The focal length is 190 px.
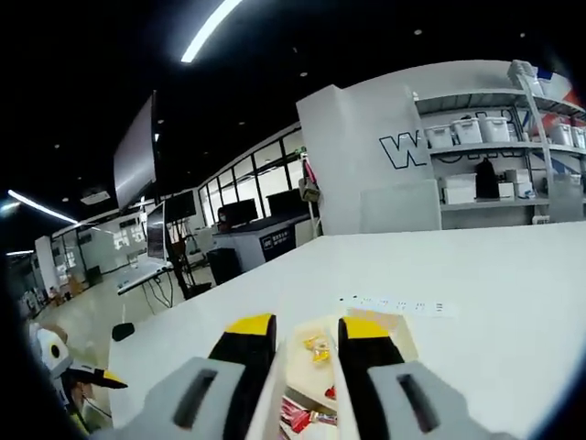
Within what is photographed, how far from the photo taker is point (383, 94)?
1908 mm

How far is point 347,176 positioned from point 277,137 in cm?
198.4

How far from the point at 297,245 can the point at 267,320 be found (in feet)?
7.591

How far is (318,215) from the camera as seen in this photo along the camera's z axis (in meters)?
2.770

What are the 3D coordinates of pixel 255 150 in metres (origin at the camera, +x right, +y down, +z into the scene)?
(-1.094, -1.772, 4.013)

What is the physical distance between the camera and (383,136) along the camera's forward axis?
2107 mm

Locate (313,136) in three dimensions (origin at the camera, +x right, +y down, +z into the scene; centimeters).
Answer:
(12.8, -128.6, 244.9)

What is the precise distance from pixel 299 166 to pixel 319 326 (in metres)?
3.383

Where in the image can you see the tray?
[394, 339]

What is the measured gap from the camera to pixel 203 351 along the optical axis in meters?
0.299

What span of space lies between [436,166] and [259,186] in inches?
137.93

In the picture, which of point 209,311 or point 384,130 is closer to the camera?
point 209,311

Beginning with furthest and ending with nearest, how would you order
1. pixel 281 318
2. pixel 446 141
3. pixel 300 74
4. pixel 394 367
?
pixel 300 74 → pixel 446 141 → pixel 281 318 → pixel 394 367

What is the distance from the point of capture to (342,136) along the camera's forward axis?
7.281 feet

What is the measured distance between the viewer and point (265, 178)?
4019 millimetres

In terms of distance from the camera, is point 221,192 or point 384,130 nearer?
point 384,130

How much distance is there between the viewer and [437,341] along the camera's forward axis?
0.214 metres

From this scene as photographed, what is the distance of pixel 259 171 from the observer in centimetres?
408.2
